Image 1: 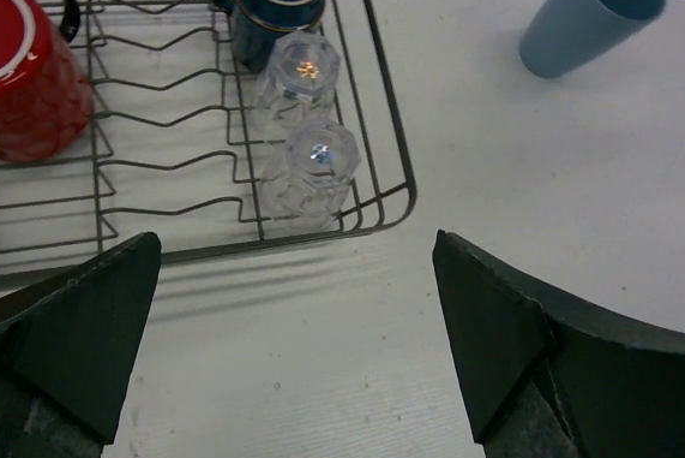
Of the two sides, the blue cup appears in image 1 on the right.
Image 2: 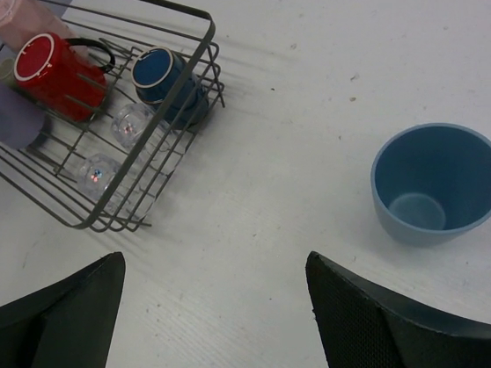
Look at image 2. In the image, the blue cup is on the right.
